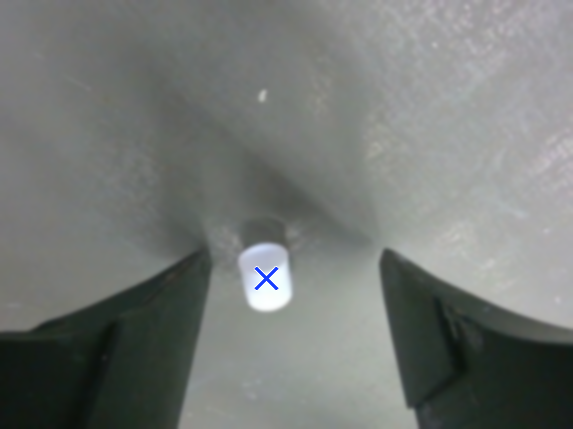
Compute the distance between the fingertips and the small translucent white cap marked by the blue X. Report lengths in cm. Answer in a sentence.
The distance from the fingertips to the small translucent white cap marked by the blue X is 1.7 cm.

